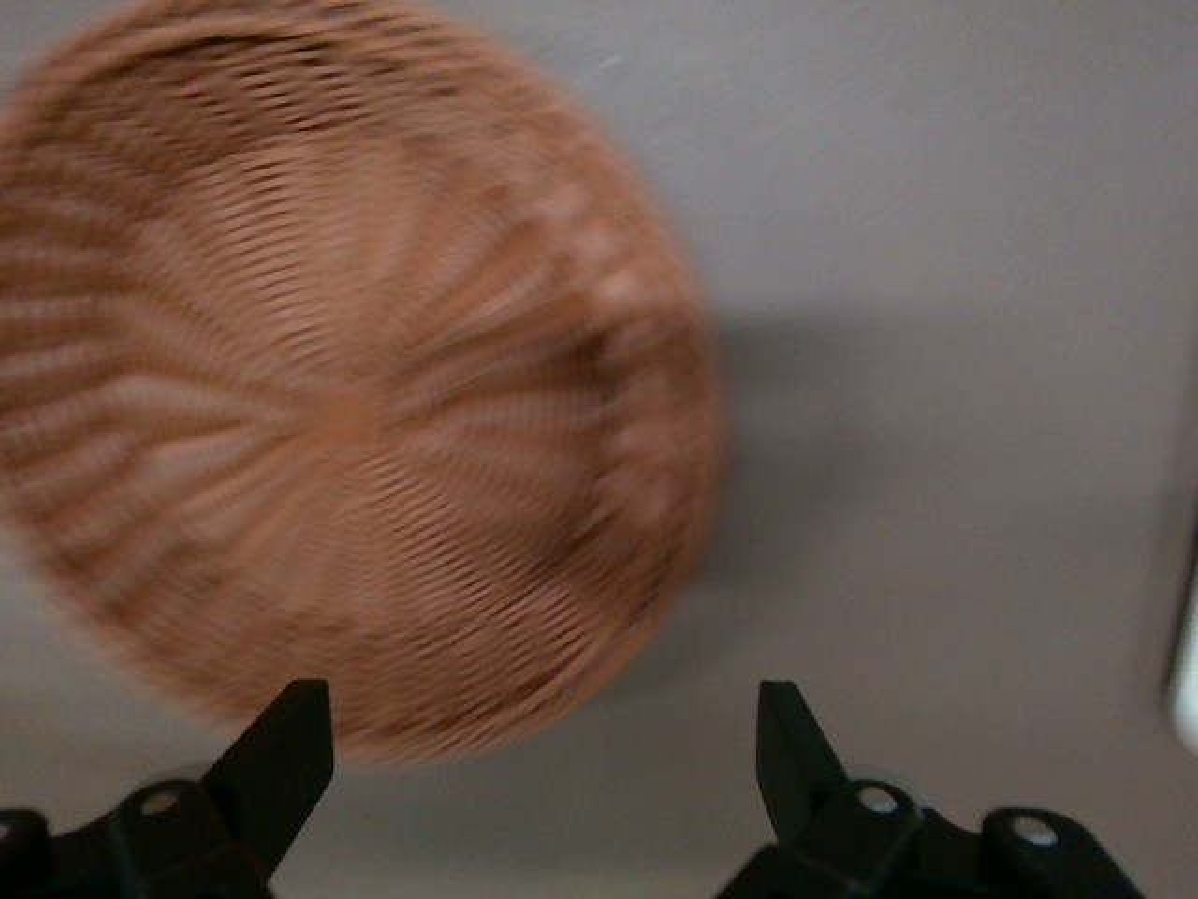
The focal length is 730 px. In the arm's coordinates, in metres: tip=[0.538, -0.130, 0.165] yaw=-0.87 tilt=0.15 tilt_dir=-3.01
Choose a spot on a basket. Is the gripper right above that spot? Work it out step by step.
Basket: at (337, 375)
Going straight down, the gripper lands at: (600, 483)
Error right in the image ≈ -0.111 m
Error up in the image ≈ 0.045 m
Image right, in the arm's axes = (cos(yaw), sin(yaw)) = (cos(-0.87), sin(-0.87)) = (0.645, -0.764)
Image up, in the arm's axes = (-sin(yaw), cos(yaw)) = (0.764, 0.645)
Move = error right × image right + error up × image up = -0.111 × (0.645, -0.764) + 0.045 × (0.764, 0.645) = (-0.037, 0.114) m
Goal = tip + move = (0.538, -0.130) + (-0.037, 0.114) = (0.501, -0.016) m
Distance to move = √((-0.037)² + 0.114²) = 0.120 m
Lined up (within 0.02 m)? 0.120 ≥ 0.02, so no
